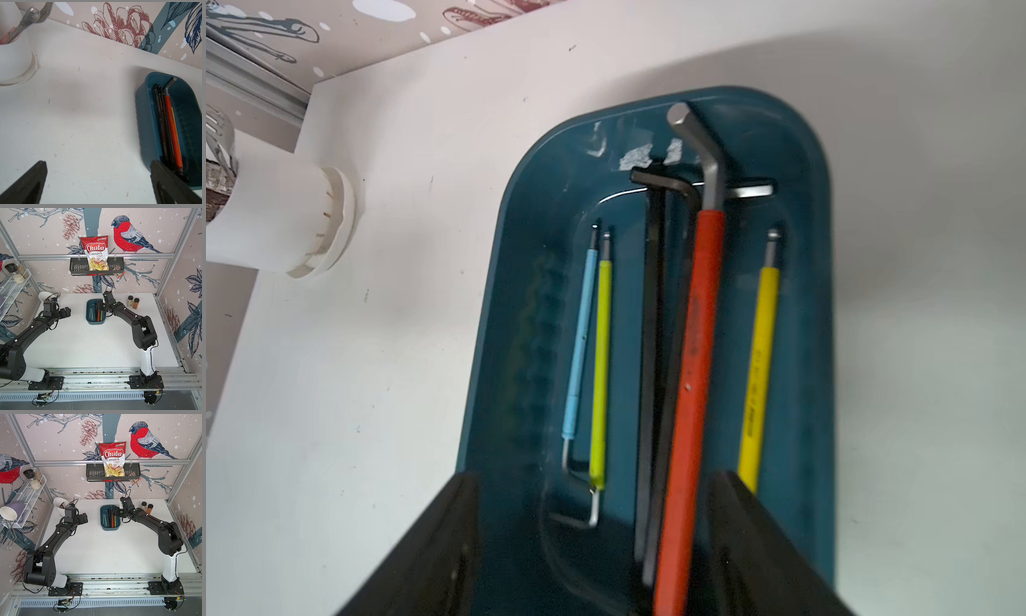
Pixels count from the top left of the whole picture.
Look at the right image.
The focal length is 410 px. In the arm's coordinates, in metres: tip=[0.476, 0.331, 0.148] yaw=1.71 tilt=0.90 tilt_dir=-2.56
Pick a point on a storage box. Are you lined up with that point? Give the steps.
Storage box: at (498, 289)
Where the gripper would land if lowered vertically: (702, 452)
Gap right in the image ≈ -0.094 m
Gap up in the image ≈ 0.074 m
Image right, in the arm's axes = (cos(yaw), sin(yaw)) = (cos(1.71), sin(1.71)) = (-0.139, 0.990)
Image up, in the arm's axes = (-sin(yaw), cos(yaw)) = (-0.990, -0.139)
Move = gap right × image right + gap up × image up = -0.094 × (-0.139, 0.990) + 0.074 × (-0.990, -0.139) = (-0.060, -0.103) m
New position = tip + move = (0.476, 0.331) + (-0.060, -0.103) = (0.416, 0.228) m
Length of the move = √((-0.060)² + (-0.103)²) = 0.119 m
Lined up (within 0.02 m)? 0.119 ≥ 0.02, so no
